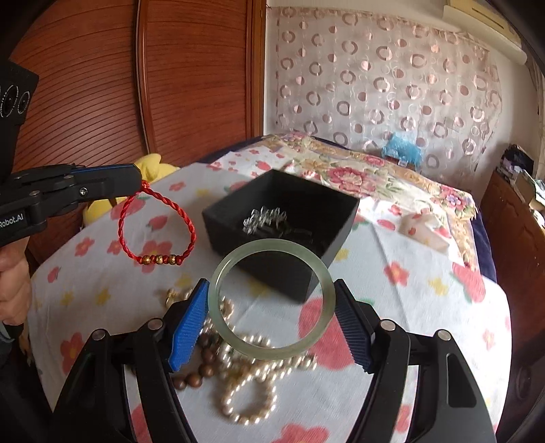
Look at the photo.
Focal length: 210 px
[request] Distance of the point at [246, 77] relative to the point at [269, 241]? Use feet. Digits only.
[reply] 4.3
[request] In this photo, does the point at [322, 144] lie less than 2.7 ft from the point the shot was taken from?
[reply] no
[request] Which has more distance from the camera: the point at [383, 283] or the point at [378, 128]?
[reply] point at [378, 128]
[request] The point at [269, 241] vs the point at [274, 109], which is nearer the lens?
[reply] point at [269, 241]
